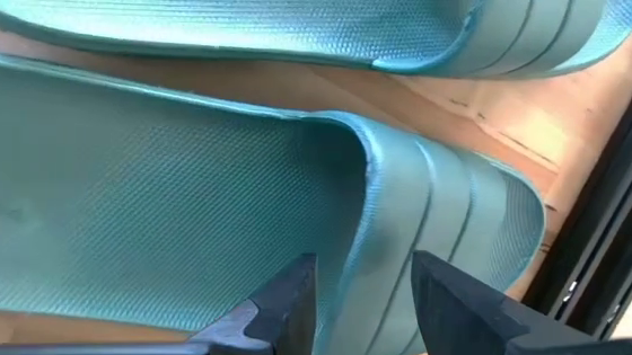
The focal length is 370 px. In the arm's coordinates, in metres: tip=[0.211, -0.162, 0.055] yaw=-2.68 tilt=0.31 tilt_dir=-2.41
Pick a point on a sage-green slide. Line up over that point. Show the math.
Sage-green slide: at (152, 192)
Where the gripper would land: (320, 214)
Error right in the image ≈ -0.064 m
Error up in the image ≈ 0.014 m
Image right, in the arm's axes = (cos(yaw), sin(yaw)) = (cos(-2.68), sin(-2.68)) = (-0.895, -0.445)
Image up, in the arm's axes = (-sin(yaw), cos(yaw)) = (0.445, -0.895)
Move = error right · image right + error up · image up = -0.064 · (-0.895, -0.445) + 0.014 · (0.445, -0.895) = (0.064, 0.016) m
New position = tip + move = (0.211, -0.162) + (0.064, 0.016) = (0.275, -0.146) m
Distance to move = √(0.064² + 0.016²) = 0.066 m
Lined up before the move (within 0.02 m)? 0.066 ≥ 0.02, so no
